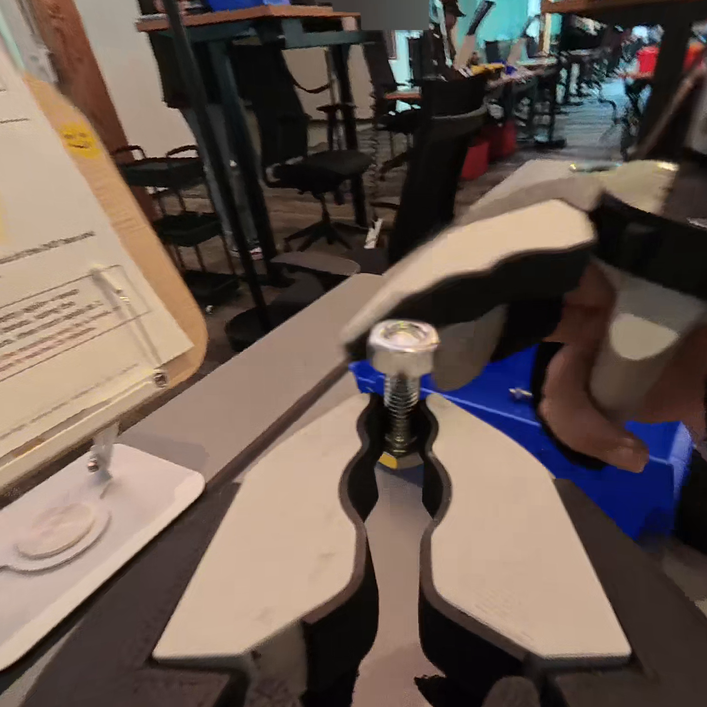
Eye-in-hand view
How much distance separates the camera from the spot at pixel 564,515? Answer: 0.079 metres
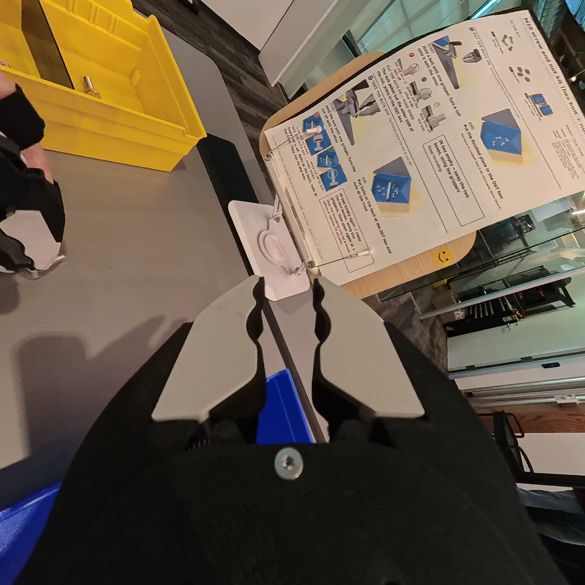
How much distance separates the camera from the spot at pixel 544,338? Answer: 3.316 metres
